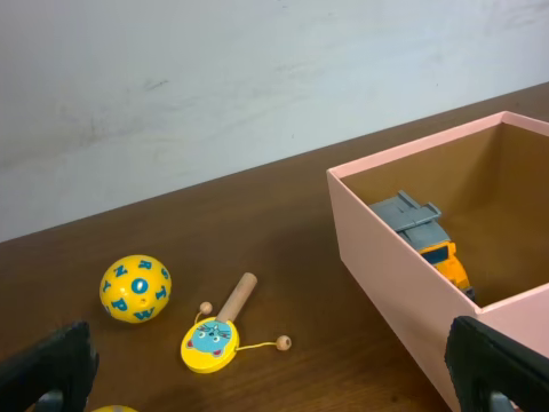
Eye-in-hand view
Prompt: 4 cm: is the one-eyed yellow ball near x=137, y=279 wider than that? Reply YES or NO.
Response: YES

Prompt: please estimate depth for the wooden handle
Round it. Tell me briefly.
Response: Roughly 35 cm from the viewpoint.

